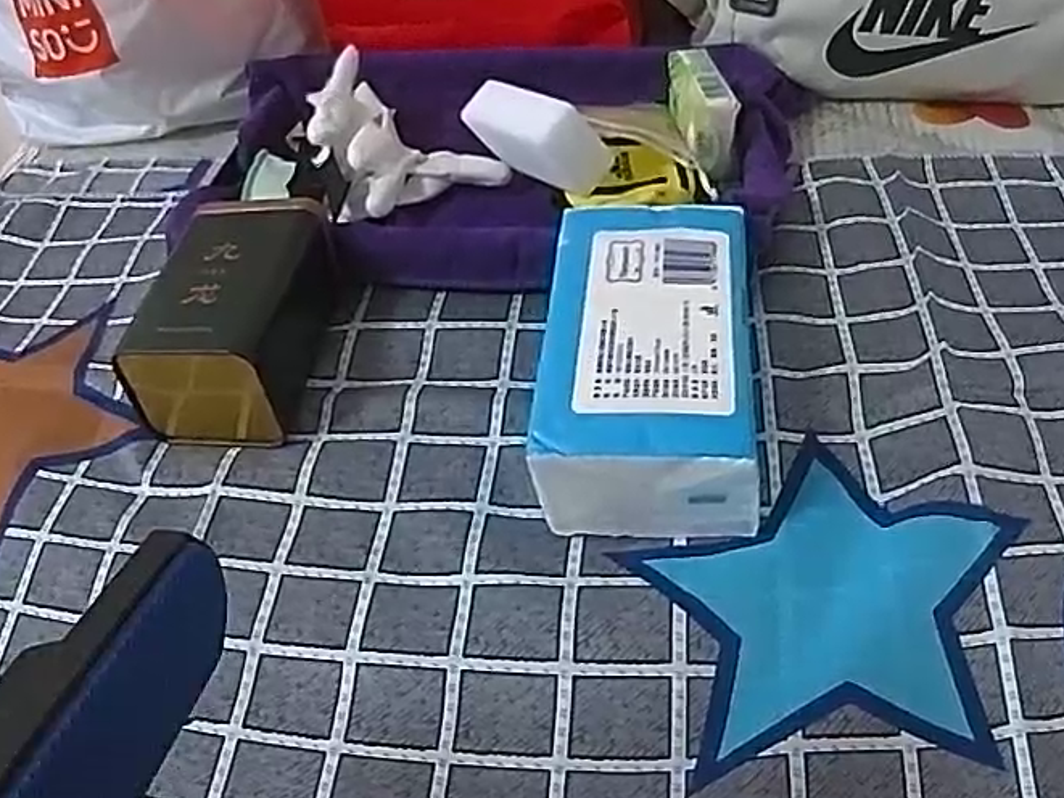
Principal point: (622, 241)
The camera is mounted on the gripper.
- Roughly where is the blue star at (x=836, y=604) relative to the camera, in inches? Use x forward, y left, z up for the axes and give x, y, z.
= [14.5, -2.9, -5.4]
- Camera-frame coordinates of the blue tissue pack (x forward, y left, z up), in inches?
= [15.3, 0.0, -2.2]
